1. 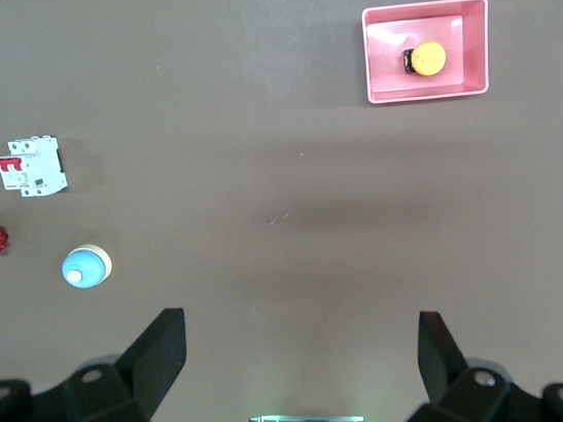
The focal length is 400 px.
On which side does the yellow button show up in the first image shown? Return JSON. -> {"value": "right"}
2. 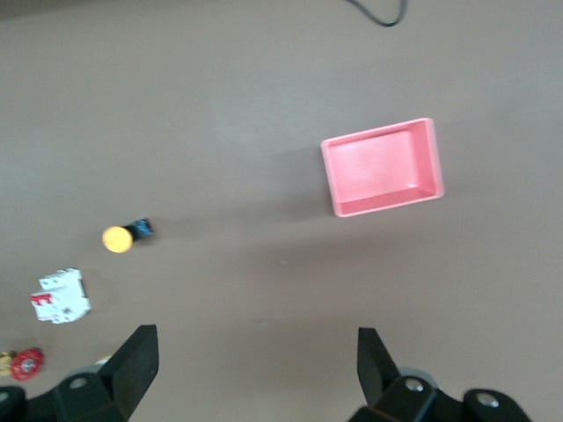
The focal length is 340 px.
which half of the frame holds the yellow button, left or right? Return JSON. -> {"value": "left"}
